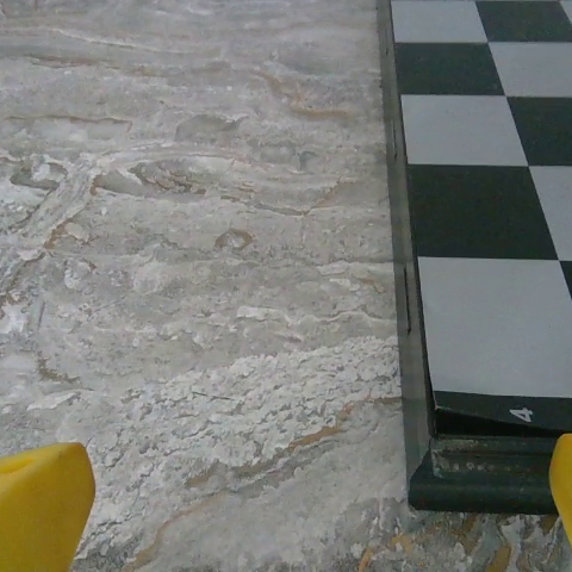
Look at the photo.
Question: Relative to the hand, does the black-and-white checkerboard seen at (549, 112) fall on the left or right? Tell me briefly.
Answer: Right, as far as I can tell.

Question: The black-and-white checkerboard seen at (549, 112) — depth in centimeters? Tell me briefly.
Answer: It's about 17.1 cm away.

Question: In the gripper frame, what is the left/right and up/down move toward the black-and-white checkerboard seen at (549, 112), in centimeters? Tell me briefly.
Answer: Shift 8.5 cm to the right and 5.7 cm up.

